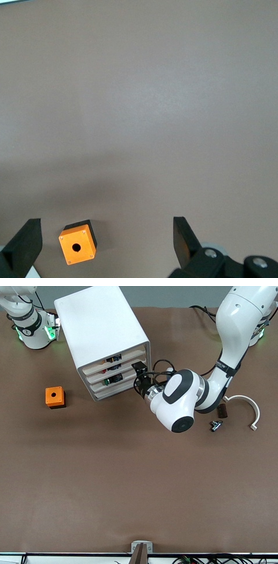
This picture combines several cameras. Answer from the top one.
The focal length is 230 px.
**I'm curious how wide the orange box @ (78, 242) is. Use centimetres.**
I'd say 8 centimetres.

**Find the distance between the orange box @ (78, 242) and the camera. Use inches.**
The orange box @ (78, 242) sits about 22 inches away.

